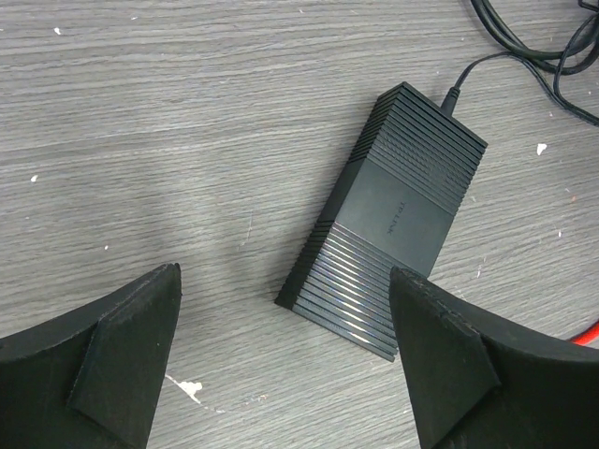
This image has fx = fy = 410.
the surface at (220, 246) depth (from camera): 0.212 meters.
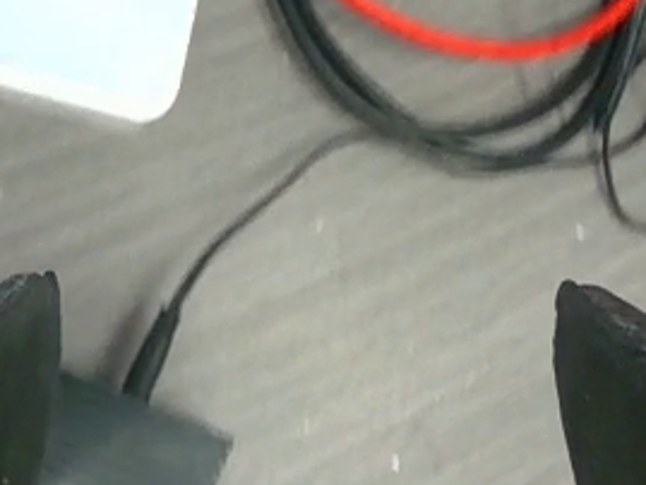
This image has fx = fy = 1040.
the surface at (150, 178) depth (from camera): 0.304 meters.
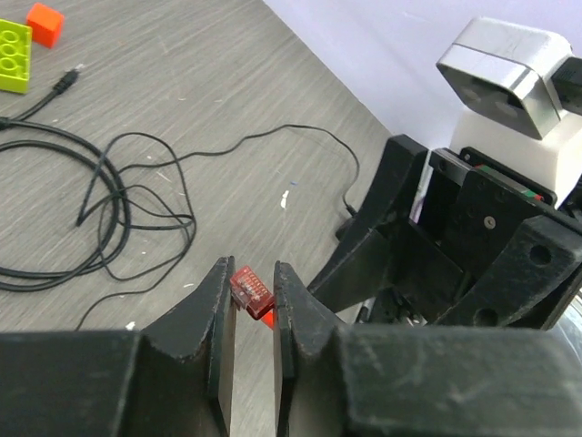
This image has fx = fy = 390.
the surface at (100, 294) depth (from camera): 0.311 meters.
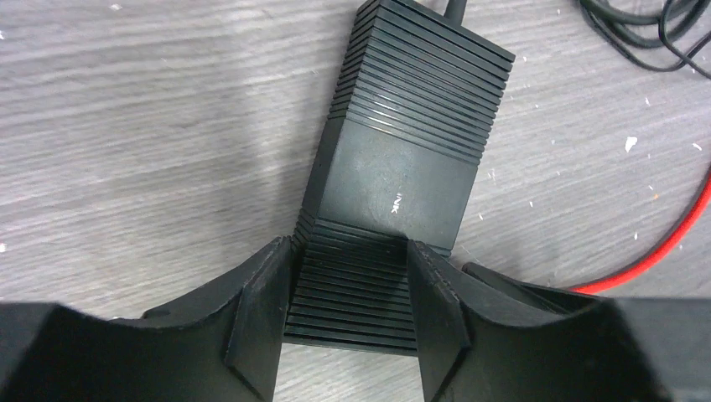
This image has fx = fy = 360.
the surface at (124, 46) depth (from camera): 0.130 meters.
